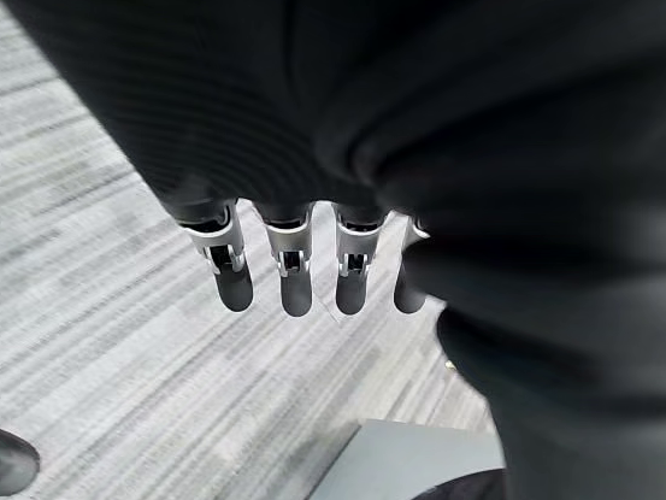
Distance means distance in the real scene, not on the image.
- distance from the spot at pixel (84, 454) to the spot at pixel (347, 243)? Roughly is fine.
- around 53 cm
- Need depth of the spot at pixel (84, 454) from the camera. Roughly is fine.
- around 48 cm
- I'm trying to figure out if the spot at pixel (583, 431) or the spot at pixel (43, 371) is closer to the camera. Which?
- the spot at pixel (583, 431)
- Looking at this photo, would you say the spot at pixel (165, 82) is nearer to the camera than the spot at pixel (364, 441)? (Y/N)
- Y
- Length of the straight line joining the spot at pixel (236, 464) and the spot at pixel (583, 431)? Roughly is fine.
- around 62 cm
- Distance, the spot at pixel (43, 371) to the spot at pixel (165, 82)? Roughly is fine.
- around 55 cm
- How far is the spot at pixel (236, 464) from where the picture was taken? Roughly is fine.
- around 57 cm
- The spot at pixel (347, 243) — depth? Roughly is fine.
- around 15 cm
